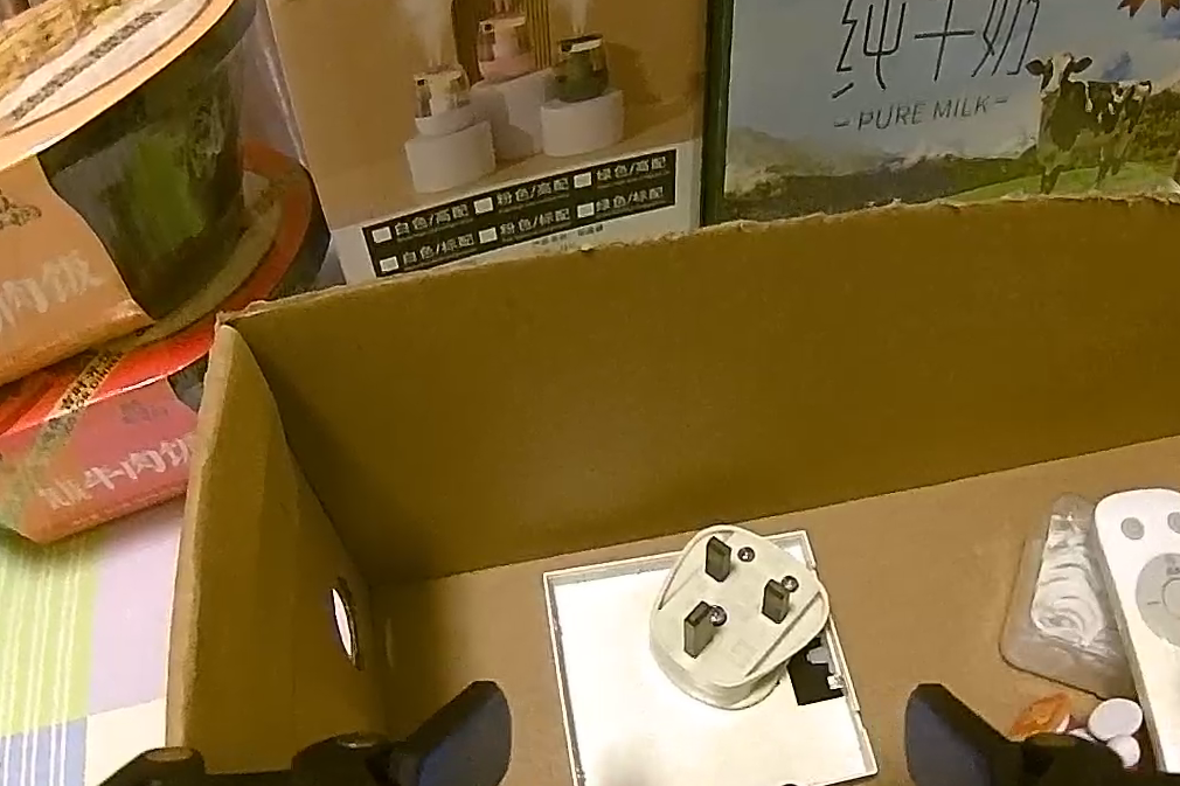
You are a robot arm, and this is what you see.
> Please say which way the milk carton at pixel 966,16 must be moved horizontally for it to be centred in this photo.
left
> Imagine someone sliding the milk carton at pixel 966,16 over to the humidifier box at pixel 487,63. Right or left, in the image?
left
> Getting the open cardboard box at pixel 733,355 to the milk carton at pixel 966,16 means moving it which way on screen, right or left?
right
> Is the 3.6 cm opening of the gripper wide enough for the white three-pin plug at pixel 738,618?
no
> left or right: which way does the milk carton at pixel 966,16 go to reach the white square plate at pixel 639,741?
left
> Which 3D move takes the white three-pin plug at pixel 738,618 to the humidifier box at pixel 487,63, stated as camera left/right, up/down and forward/back distances?
7.3 cm to the left, 16.1 cm up, 2.7 cm back
> Going by the picture alone, is the milk carton at pixel 966,16 up or down from the open cardboard box at pixel 733,355? One word.
up
